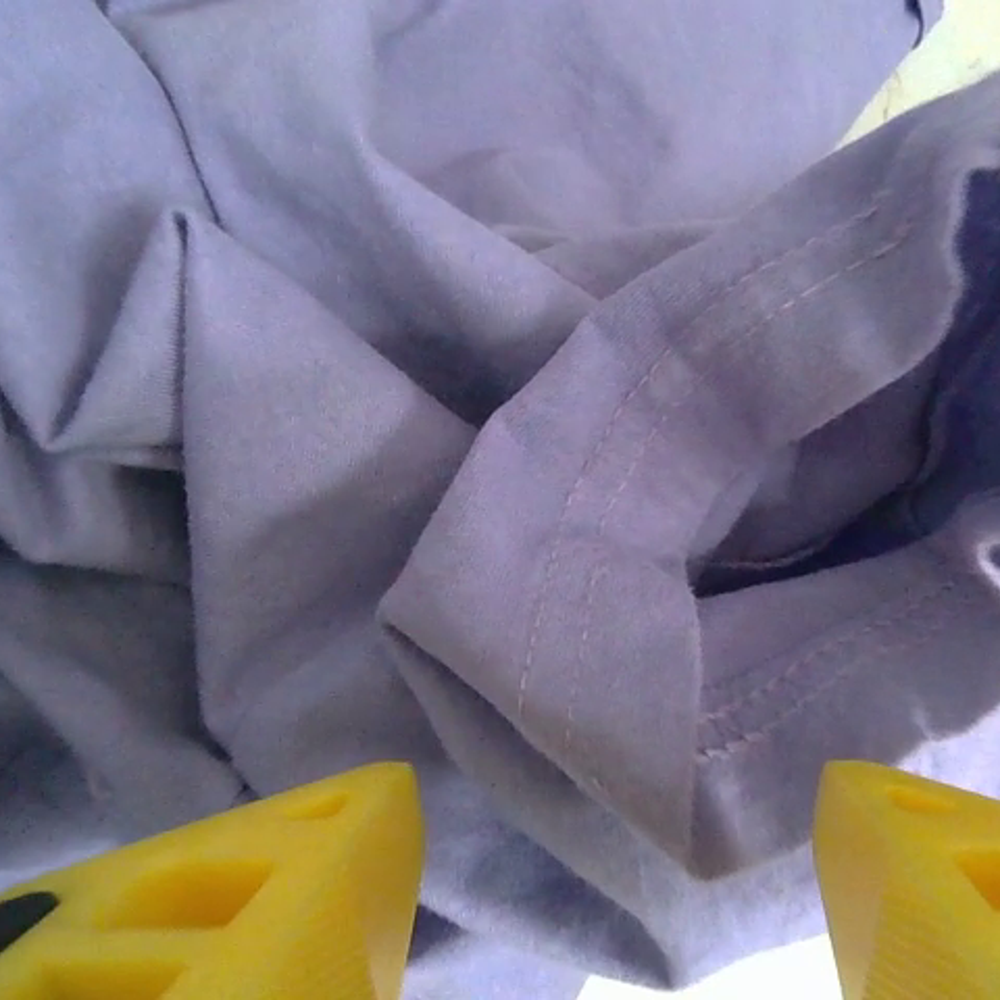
Depth-wise, along the approach, the fabric located at (403, 317) lies in front of the fingers by 7cm.
To center the fabric located at (403, 317) on the tool axis, the gripper moves 4cm to the left and 4cm up.
